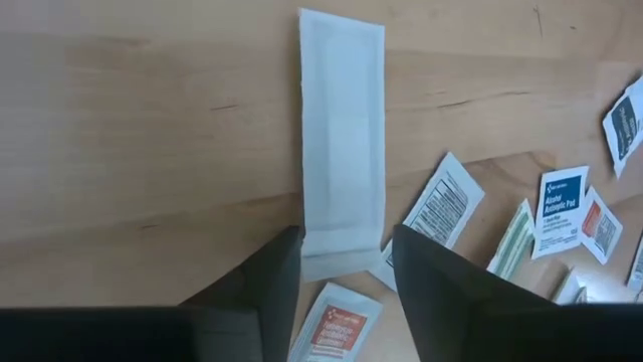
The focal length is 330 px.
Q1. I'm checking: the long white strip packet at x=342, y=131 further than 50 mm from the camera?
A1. yes

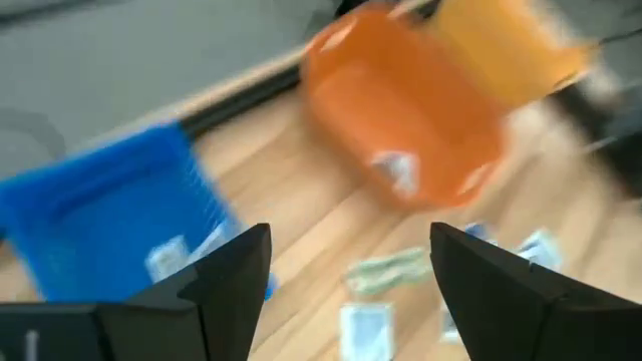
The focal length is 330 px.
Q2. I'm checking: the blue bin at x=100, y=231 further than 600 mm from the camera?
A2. no

